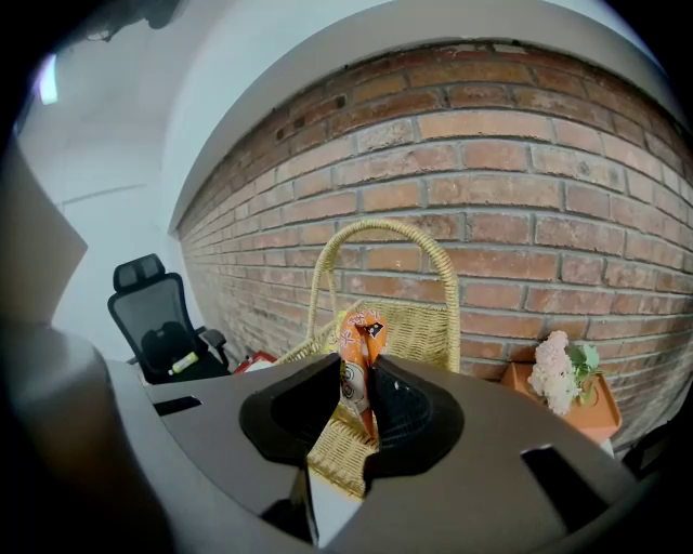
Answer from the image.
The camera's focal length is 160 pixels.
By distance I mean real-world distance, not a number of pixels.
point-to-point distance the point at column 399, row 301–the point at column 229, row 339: 149 centimetres
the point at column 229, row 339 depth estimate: 113 centimetres
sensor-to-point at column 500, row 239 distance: 21 centimetres
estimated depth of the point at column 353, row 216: 32 centimetres
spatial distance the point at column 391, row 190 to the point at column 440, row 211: 9 centimetres
